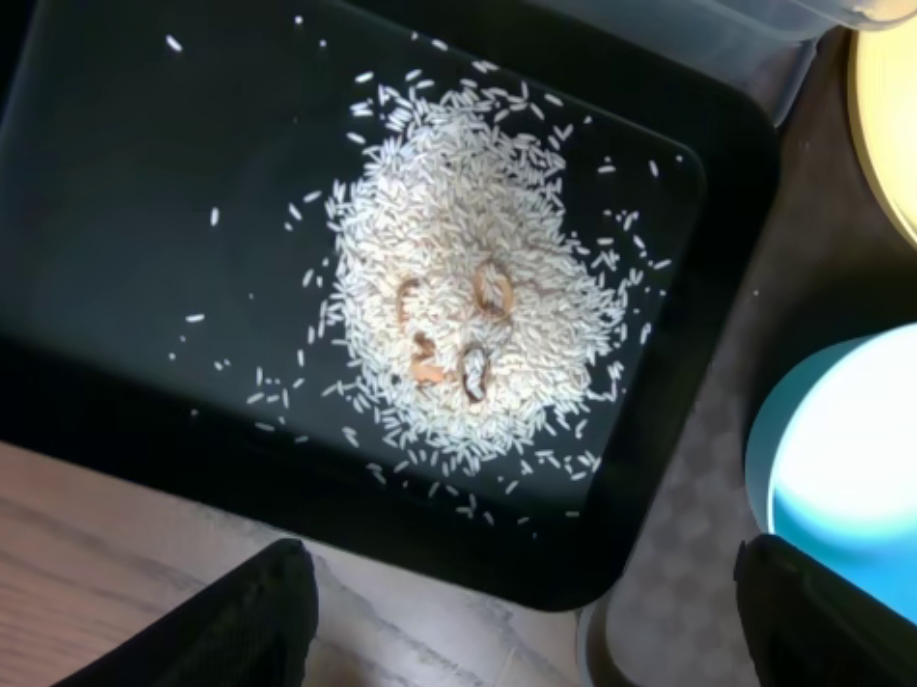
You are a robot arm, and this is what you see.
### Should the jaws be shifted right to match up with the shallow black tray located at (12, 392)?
no

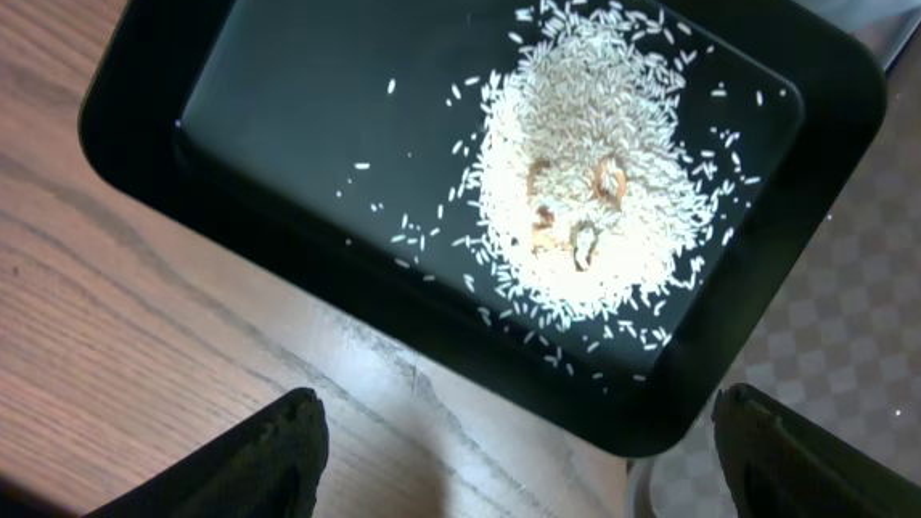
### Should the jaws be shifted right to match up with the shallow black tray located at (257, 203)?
no

